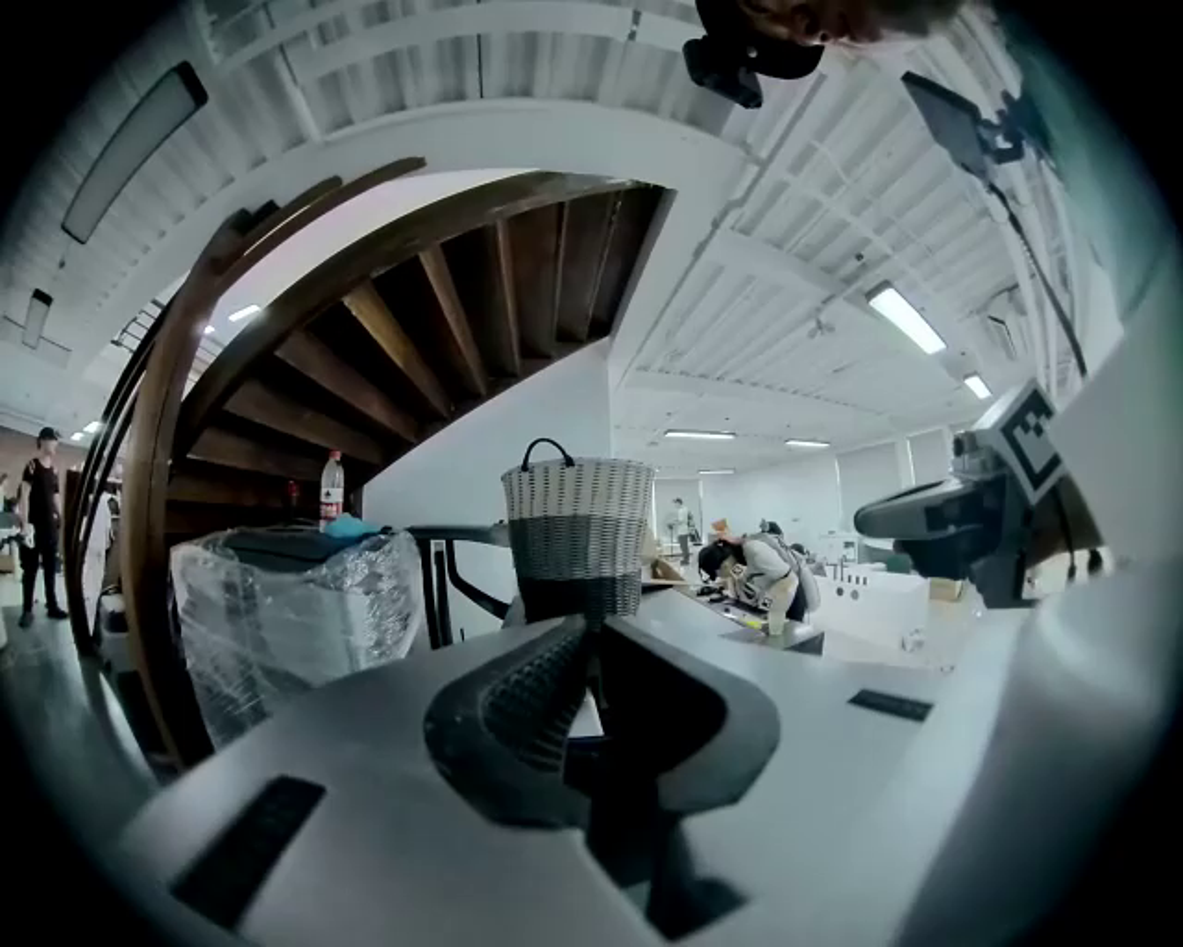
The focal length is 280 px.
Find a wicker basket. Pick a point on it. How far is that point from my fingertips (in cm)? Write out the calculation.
Where the fingertips would meet: pixel (607, 603), depth ~ 11.0 cm
Wicker basket: pixel (577, 535), depth ~ 64.3 cm
Ahead = object depth - fingertip depth = 64.3 - 11.0 = 53.3 cm
Right of the fingertips ~ -3.3 cm
Down from the fingertips ~ 8.7 cm
Straight-line distance = sqrt(ahead**2 + right**2 + down**2) = sqrt(53.3**2 + (-3.3)**2 + 8.7**2) = 54.1 cm
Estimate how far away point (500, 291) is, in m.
1.077
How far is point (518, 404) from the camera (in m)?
1.928
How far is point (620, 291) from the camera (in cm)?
164.4
